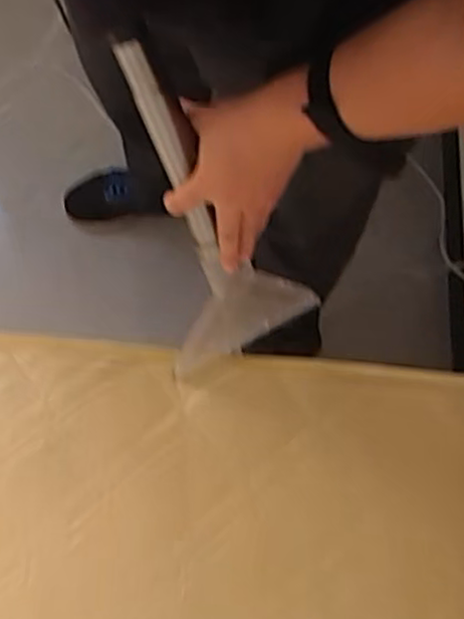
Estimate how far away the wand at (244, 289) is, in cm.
65.4
